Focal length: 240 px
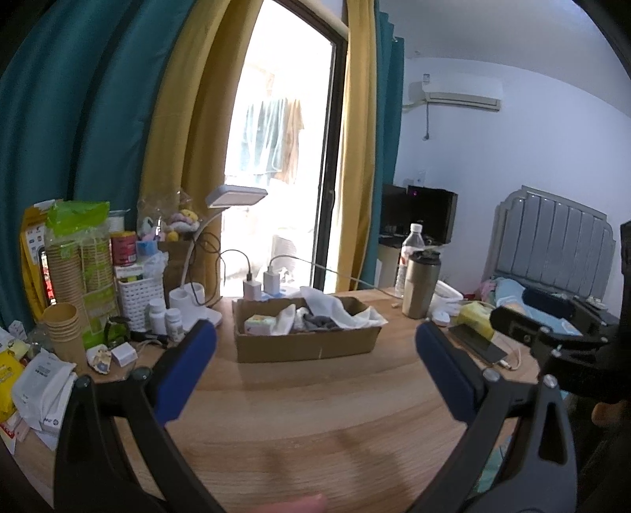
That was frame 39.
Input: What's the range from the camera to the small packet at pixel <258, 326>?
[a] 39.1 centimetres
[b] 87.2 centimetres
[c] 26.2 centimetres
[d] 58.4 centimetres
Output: a
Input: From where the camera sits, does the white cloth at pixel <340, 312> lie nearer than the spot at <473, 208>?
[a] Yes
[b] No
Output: a
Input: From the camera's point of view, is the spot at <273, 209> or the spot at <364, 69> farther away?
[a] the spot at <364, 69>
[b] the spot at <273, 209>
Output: b
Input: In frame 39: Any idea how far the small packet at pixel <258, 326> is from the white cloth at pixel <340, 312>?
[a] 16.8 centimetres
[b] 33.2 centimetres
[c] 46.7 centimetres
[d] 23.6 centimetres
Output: a
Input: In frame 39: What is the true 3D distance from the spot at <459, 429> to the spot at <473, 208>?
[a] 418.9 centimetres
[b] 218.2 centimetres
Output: b
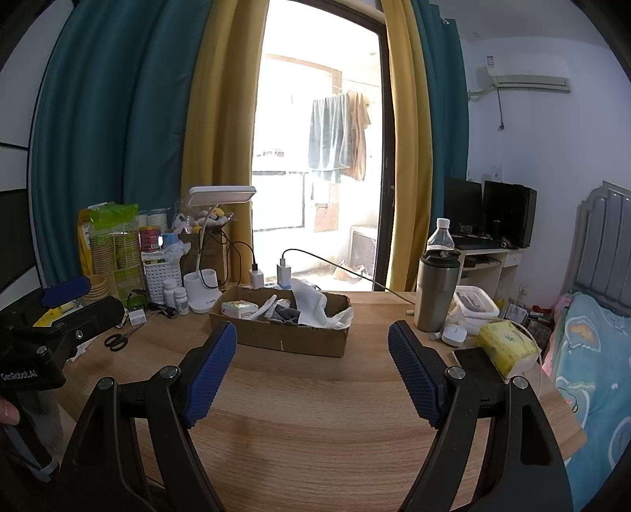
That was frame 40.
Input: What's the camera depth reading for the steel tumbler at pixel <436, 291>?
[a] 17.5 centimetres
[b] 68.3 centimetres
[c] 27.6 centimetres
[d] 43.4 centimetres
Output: d
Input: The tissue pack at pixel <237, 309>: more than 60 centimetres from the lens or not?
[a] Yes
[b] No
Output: b
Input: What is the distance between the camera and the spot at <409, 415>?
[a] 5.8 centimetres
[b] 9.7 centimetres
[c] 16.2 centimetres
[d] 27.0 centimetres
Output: d
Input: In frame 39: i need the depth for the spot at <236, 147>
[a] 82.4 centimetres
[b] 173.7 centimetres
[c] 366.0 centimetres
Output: b
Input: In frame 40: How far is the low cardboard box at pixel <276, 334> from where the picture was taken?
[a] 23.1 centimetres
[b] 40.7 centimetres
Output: b
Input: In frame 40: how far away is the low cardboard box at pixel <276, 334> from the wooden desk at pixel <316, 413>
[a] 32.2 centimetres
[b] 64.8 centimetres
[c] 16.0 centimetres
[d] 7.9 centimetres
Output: c
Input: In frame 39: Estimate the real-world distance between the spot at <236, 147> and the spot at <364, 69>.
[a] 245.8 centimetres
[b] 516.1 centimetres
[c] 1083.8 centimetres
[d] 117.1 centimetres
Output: d
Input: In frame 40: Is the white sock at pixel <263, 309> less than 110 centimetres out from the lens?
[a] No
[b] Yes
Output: b
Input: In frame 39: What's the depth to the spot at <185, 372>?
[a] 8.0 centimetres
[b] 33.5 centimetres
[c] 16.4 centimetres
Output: a
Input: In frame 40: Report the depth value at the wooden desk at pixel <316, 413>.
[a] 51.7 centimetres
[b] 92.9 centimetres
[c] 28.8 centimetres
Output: c
